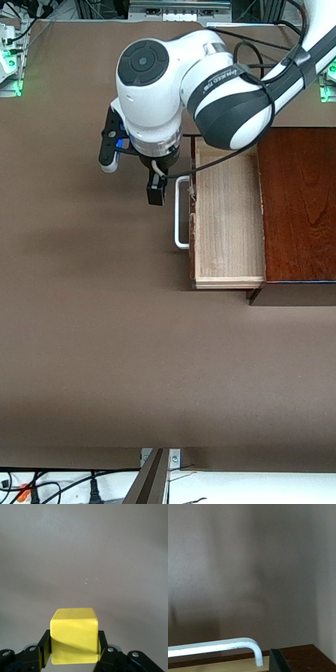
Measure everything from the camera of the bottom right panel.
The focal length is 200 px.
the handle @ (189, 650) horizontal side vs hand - Left
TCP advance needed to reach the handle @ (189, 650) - 5.5 cm
